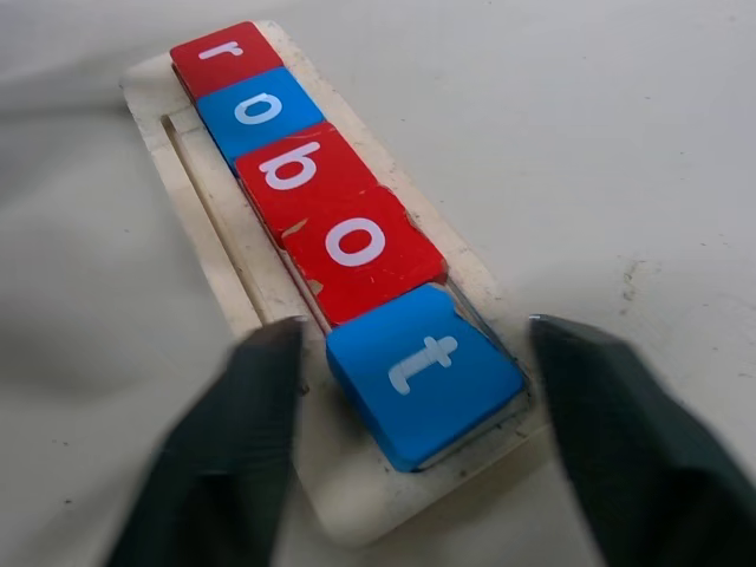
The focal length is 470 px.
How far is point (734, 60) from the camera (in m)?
0.157
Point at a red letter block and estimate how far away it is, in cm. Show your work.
Position in the image: (234, 53)
Edge pixels: (180, 75), (266, 41)
Span in the image = √((266 - 180)² + (75 - 41)²) = 92 px
Real span ≈ 3.2 cm
Distance = focal length · real span / span in the image = 470 · 3.2 / 92 = 16.3 cm
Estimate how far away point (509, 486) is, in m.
0.094
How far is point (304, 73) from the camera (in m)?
0.162
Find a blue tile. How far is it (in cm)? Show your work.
Position in the image: (423, 377)
Edge pixels: (378, 308), (466, 432)
Span in the image = √((466 - 378)² + (432 - 308)²) = 152 px
Real span ≈ 3.1 cm
Distance = focal length · real span / span in the image = 470 · 3.1 / 152 = 9.6 cm
